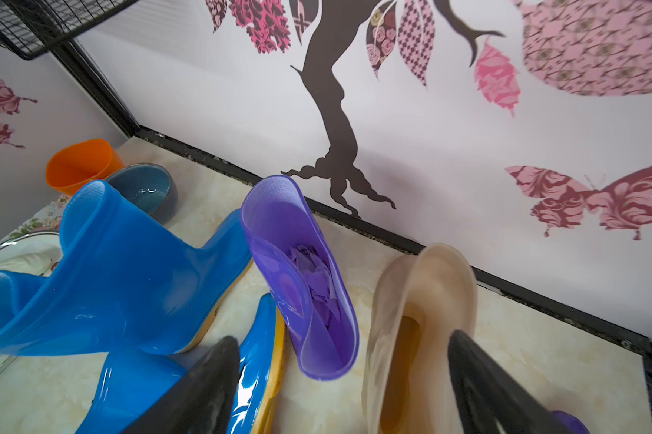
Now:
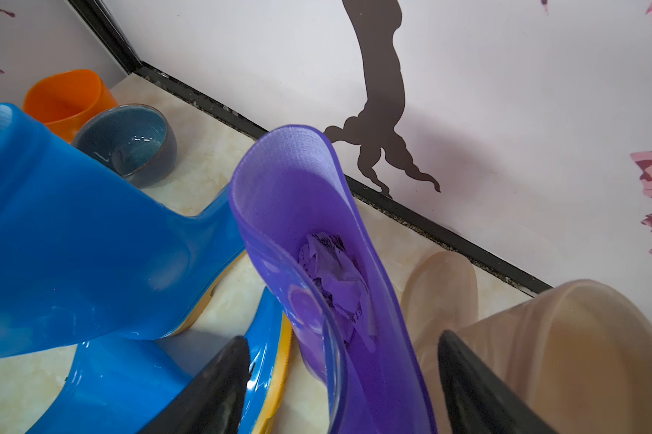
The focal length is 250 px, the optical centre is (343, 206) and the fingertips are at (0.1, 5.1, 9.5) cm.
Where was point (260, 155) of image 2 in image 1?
[255, 194]
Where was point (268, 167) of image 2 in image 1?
[260, 201]
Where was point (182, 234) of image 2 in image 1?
[194, 262]
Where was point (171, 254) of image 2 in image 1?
[186, 279]
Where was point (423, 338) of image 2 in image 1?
[385, 324]
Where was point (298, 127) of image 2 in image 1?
[277, 176]
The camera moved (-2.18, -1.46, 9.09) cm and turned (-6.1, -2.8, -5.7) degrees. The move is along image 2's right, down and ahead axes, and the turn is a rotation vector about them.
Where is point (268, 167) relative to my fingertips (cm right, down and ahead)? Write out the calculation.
In image 1: (260, 201)
Lens distortion: small
Without the rotation = (260, 201) rotated by (6.1, 2.8, 5.7) degrees = (275, 167)
Parallax in x = 275 - 268 = 7 px, too small to triangulate
Depth by eye ≈ 13.6 cm
Right of the camera = (x - centre x) × depth / focal length = (268 - 343) × 13.6 / 250 = -4.1 cm
Down from the camera = (y - centre y) × depth / focal length = (167 - 206) × 13.6 / 250 = -2.1 cm
From the fingertips = (right, down, depth) - fingertips = (-4.1, -2.1, 13.6) - (0.1, 5.1, 9.5) = (-4.2, -7.2, 4.1) cm
Between the fingers? no
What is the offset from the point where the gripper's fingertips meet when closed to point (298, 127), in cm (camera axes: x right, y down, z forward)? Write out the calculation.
In image 1: (277, 176)
Lens distortion: small, but non-square pixels can throw off triangulation
Depth by eye ≈ 13.3 cm
Right of the camera ≈ -2.4 cm
Down from the camera ≈ -4.0 cm
From the fingertips = (right, down, depth) - fingertips = (-2.4, -4.0, 13.3) - (0.1, 5.1, 9.5) = (-2.5, -9.1, 3.8) cm
Between the fingers? no
